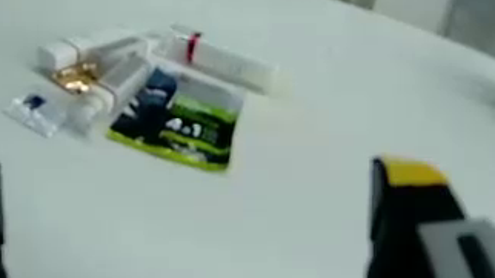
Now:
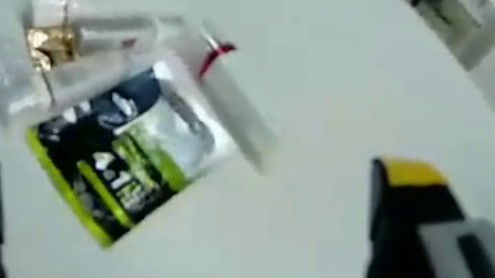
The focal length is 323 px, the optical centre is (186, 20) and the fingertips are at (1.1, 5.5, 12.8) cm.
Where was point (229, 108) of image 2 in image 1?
[220, 71]
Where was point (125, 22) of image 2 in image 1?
[124, 41]
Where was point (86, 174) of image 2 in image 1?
[172, 136]
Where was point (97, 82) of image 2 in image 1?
[134, 81]
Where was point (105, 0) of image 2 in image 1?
[94, 36]
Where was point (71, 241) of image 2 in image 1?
[187, 179]
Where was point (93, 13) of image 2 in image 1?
[96, 44]
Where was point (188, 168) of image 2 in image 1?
[228, 109]
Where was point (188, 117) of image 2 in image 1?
[201, 85]
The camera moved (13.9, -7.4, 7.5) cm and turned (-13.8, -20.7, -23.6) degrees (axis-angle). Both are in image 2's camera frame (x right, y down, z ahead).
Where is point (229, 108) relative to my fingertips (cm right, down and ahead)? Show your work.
Match in image 1: (220, 71)
Lens distortion: small
Corrected for the turn = (220, 71) rotated by (13.8, 20.7, 23.6) degrees = (334, 31)
Shift in x = 334 - 229 = 105 px
Pixels from centre = 334 - 186 = 148 px
Depth = (focal length * move right - pixels from centre * move ahead) / shift = (323 * 13.9 - 148 * 7.5) / 105 = (4489.7 - 1110) / 105 = 3379.7 / 105 = 32.2 cm
Right of the camera ~ 4.4 cm
Down from the camera ~ 9.1 cm
Offset = (right, down, depth) - fingertips = (4.4, 9.1, 32.2) - (1.1, 5.5, 12.8) = (3.3, 3.6, 19.4) cm
Would closing now pinch that exact spot? no
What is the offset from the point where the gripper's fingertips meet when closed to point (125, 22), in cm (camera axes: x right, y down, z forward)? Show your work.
Match in image 1: (124, 41)
Lens distortion: small
Corrected for the turn = (124, 41) rotated by (13.8, 20.7, 23.6) degrees = (252, -39)
Shift in x = 252 - 125 = 127 px
Pixels from centre = 252 - 186 = 66 px
Depth = (focal length * move right - pixels from centre * move ahead) / shift = (323 * 13.9 - 66 * 7.5) / 127 = (4489.7 - 495) / 127 = 3994.7 / 127 = 31.5 cm
Right of the camera ~ -6.1 cm
Down from the camera ~ 0.2 cm
Offset = (right, down, depth) - fingertips = (-6.1, 0.2, 31.5) - (1.1, 5.5, 12.8) = (-7.2, -5.3, 18.7) cm
Would closing now pinch that exact spot? no
